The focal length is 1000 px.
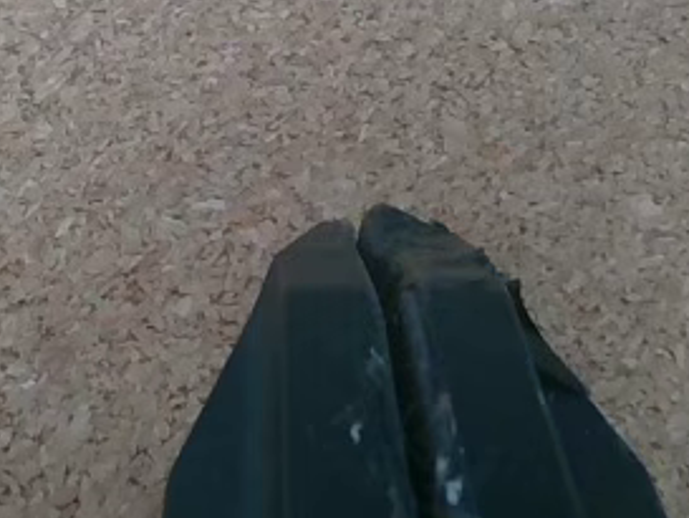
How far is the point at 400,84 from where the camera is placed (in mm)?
120

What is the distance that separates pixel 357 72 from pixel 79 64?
3.4 cm

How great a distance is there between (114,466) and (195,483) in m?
0.03

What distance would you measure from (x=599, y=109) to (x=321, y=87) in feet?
0.11

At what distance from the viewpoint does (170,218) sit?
10.8 centimetres

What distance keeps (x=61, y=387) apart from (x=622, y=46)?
0.262 feet

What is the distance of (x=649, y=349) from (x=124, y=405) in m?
0.05

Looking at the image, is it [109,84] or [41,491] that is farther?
[109,84]

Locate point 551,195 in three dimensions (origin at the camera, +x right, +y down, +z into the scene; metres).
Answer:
(0.023, -0.007, 0.112)

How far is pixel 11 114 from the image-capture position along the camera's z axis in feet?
0.38

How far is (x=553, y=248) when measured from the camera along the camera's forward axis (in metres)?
0.11

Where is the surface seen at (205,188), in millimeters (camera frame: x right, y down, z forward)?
(-16, -8, 110)

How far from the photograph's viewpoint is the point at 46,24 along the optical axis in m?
0.12

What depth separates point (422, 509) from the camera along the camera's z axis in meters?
0.06

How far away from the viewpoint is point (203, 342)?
100 millimetres

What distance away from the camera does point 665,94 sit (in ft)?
0.40

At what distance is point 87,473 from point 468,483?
0.142ft

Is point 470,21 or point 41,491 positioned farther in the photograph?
point 470,21

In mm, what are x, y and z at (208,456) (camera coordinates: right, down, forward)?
(-10, 14, 73)

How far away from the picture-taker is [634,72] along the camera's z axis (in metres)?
0.12
